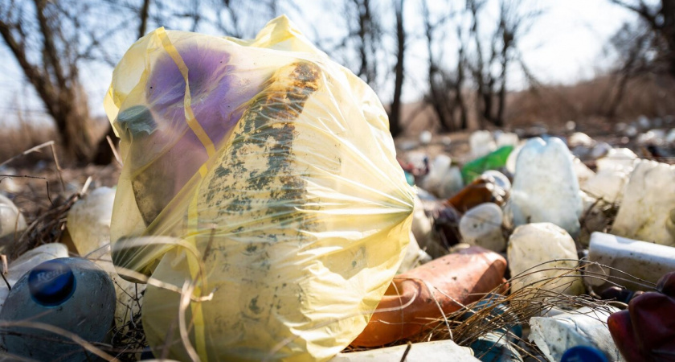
grip width for the blue bottle cap at [51, 282]: 3.8 centimeters
farther from camera (the blue bottle cap at [51, 282] vs the orange plastic bottle at [432, 294]): the orange plastic bottle
point-to-point distance the blue bottle cap at [51, 282]–the orange plastic bottle at [432, 294]: 33.9 centimeters
